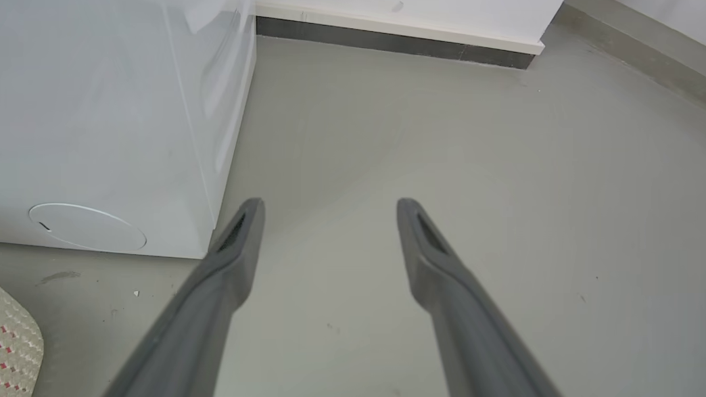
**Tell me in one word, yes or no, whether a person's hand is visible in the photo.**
No

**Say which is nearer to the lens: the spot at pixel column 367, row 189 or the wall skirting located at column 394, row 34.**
The spot at pixel column 367, row 189.

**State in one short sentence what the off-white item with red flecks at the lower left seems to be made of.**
It seems to be made of woven or braided material.

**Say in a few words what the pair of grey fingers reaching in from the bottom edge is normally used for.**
Gripping and picking up objects

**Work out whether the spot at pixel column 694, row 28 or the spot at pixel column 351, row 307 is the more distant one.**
The spot at pixel column 694, row 28.

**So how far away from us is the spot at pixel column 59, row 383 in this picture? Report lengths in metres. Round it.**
0.32 m.

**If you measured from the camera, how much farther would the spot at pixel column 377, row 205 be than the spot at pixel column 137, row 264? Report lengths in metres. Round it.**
0.13 m.

